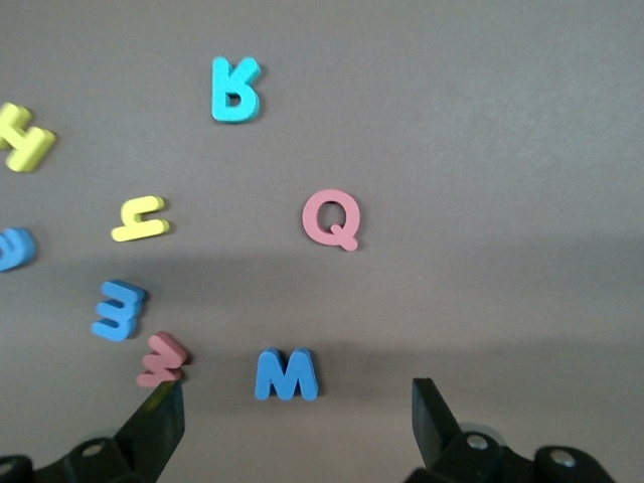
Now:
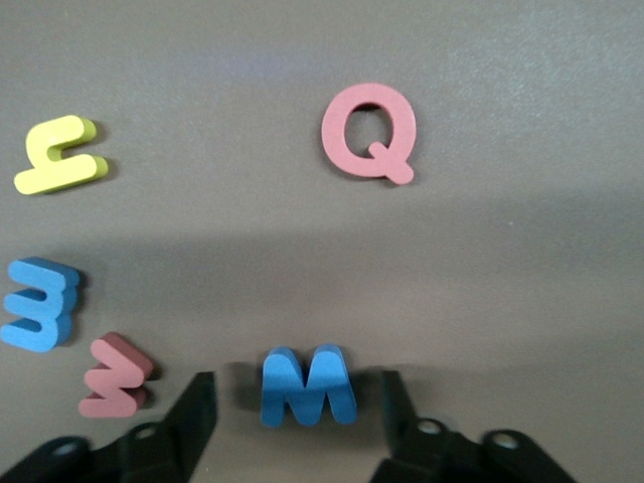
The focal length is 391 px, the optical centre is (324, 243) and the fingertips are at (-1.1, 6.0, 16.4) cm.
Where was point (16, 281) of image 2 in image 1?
[105, 294]
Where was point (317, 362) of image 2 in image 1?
[293, 359]
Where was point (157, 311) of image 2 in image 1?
[192, 319]
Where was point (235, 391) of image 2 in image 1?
[239, 374]
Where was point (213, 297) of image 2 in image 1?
[229, 312]
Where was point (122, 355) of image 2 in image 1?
[168, 346]
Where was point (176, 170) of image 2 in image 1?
[211, 231]
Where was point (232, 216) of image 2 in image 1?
[244, 262]
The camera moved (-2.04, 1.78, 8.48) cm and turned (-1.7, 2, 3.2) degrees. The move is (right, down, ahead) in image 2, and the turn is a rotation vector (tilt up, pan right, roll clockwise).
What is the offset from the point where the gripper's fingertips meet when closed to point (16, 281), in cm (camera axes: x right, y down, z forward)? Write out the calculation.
Match in image 1: (105, 294)
Lens distortion: small
Corrected for the turn = (105, 294) rotated by (1.7, -2, -3.2) degrees = (91, 296)
Disparity in x = 91 - 16 = 75 px
Pixels from centre = 91 - 324 = -233 px
Depth = (focal length * move right - pixels from centre * move ahead) / disparity = (391 * (-2.04) - (-233) * 8.48) / 75 = (-797.64 - (-1975.84)) / 75 = 1178.2 / 75 = 15.7 cm
Right of the camera ~ -12.5 cm
Down from the camera ~ 1.6 cm
From the fingertips = (right, down, depth) - fingertips = (-12.5, 1.6, 15.7) - (-1.1, 6.0, 16.4) = (-11.4, -4.4, -0.7) cm
Between the fingers? no
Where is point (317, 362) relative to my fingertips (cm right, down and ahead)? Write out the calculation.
Match in image 1: (293, 359)
Lens distortion: small
Corrected for the turn = (293, 359) rotated by (1.7, -2, -3.2) degrees = (286, 349)
Disparity in x = 286 - 317 = -31 px
Pixels from centre = 286 - 324 = -38 px
Depth = (focal length * move right - pixels from centre * move ahead) / disparity = (391 * (-2.04) - (-38) * 8.48) / (-31) = (-797.64 - (-322.24)) / (-31) = -475.4 / (-31) = 15.3 cm
Right of the camera = (x - centre x) * depth / focal length = (317 - 324) * 15.3 / 391 = -0.3 cm
Down from the camera = (y - centre y) * depth / focal length = (362 - 243) * 15.3 / 391 = 4.7 cm
From the fingertips = (right, down, depth) - fingertips = (-0.3, 4.7, 15.3) - (-1.1, 6.0, 16.4) = (0.8, -1.3, -1.1) cm
Between the fingers? maybe
